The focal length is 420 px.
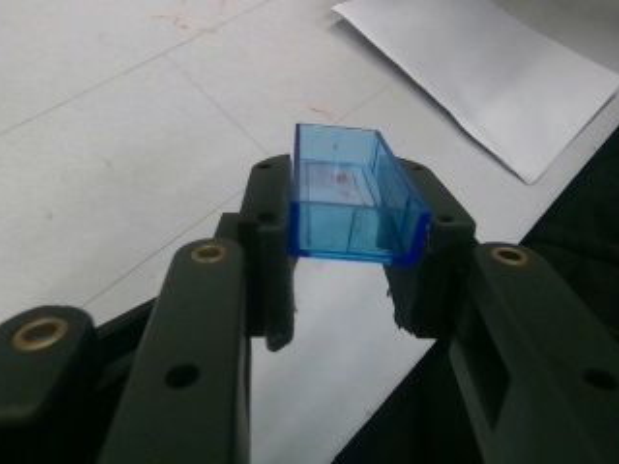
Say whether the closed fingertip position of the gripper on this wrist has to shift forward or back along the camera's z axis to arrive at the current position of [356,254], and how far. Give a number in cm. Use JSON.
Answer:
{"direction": "back", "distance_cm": 1.9}

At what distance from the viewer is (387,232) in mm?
88

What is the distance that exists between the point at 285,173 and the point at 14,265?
133mm

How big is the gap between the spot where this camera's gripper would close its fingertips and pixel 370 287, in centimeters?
8.6

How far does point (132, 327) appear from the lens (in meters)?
0.075

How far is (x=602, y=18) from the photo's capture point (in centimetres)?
29.5

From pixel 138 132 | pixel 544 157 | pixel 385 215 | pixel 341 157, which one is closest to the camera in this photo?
pixel 385 215

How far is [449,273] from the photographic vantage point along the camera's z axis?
3.43 inches

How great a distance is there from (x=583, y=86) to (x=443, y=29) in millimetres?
92

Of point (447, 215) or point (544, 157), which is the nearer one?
point (447, 215)

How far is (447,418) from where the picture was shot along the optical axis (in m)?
0.167

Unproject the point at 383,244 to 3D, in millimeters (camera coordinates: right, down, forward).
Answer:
(16, 3, 89)

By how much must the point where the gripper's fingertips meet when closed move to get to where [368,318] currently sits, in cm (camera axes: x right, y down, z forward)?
(2.1, 4.1, 7.2)

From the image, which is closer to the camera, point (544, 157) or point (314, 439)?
point (314, 439)

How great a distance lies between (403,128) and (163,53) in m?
0.136

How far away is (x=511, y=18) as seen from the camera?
0.279m

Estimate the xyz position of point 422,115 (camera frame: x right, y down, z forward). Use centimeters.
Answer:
(6.3, -6.5, 23.4)

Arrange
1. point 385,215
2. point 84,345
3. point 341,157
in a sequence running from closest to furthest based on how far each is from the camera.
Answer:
point 84,345 → point 385,215 → point 341,157

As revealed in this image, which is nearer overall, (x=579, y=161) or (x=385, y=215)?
(x=385, y=215)

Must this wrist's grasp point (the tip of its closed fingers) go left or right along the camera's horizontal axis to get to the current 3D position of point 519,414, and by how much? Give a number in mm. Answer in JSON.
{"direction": "right", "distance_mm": 26}

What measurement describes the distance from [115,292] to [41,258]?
3.4 centimetres

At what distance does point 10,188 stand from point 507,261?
0.197 meters

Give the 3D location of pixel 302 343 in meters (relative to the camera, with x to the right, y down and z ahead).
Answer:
(-0.003, 0.045, 0.171)

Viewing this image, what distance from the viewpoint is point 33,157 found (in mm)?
188

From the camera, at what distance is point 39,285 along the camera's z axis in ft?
0.542

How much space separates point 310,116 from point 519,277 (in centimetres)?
16.7

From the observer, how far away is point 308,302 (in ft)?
0.586
